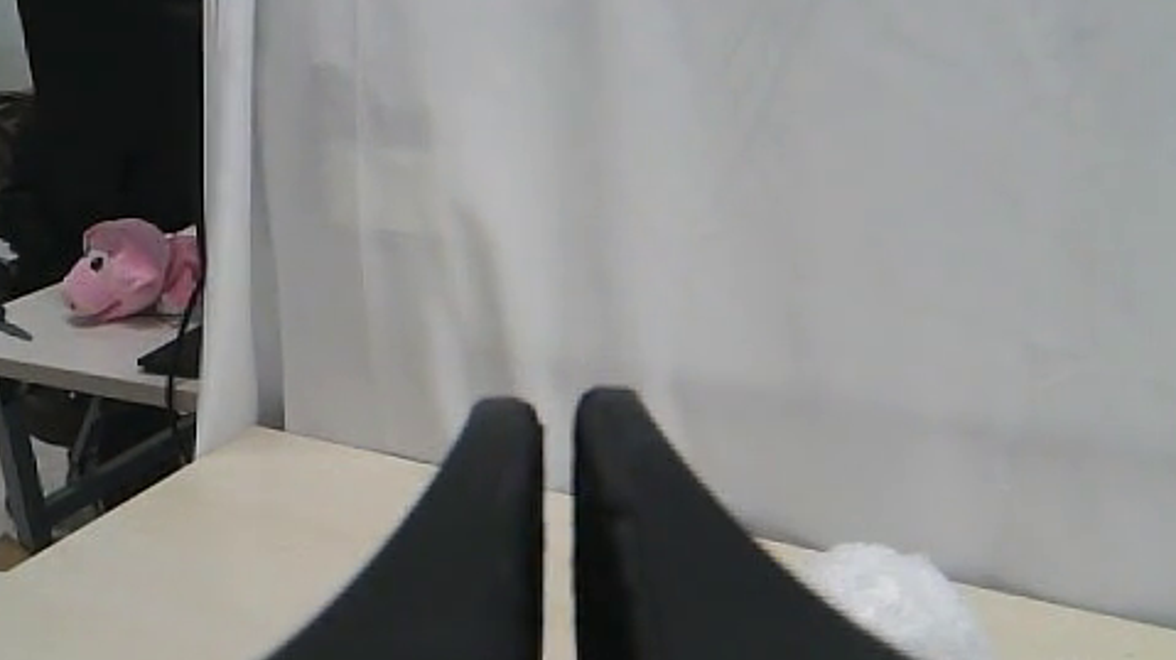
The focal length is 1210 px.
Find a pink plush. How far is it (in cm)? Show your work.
Position in the image: (121, 271)
Endpoints: (130, 219), (130, 317)
Size in pixels = 317 − 219 = 98 px
True size ≈ 13.2 cm
Distance from the camera = focal length × true size / size in pixels = 1210 × 13.2 / 98 = 163.0 cm
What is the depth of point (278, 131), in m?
1.053
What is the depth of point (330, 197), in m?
1.041
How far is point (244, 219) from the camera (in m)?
1.064
